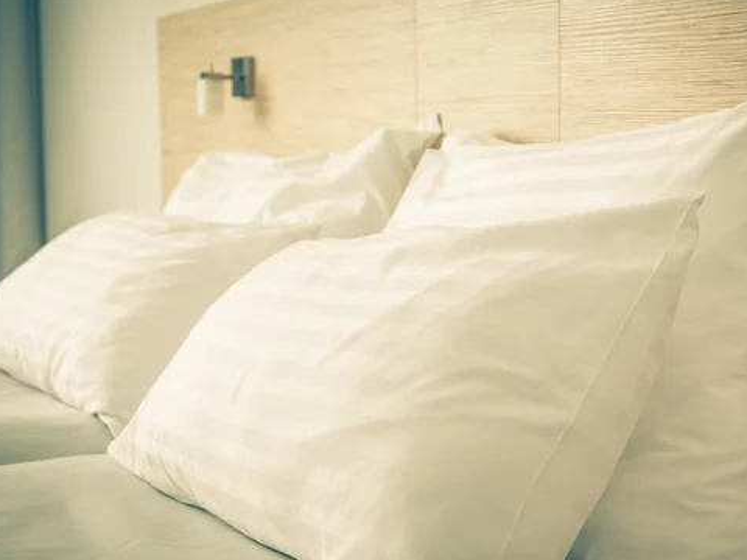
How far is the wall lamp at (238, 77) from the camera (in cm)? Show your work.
Endpoints: (253, 57), (198, 114)
True size ≈ 21.8 cm
Size in pixels = √((253 - 198)² + (114 - 57)²) = 79 px
Focal length ≈ 840 px
Depth = focal length × true size / size in pixels = 840 × 21.8 / 79 = 231.8 cm
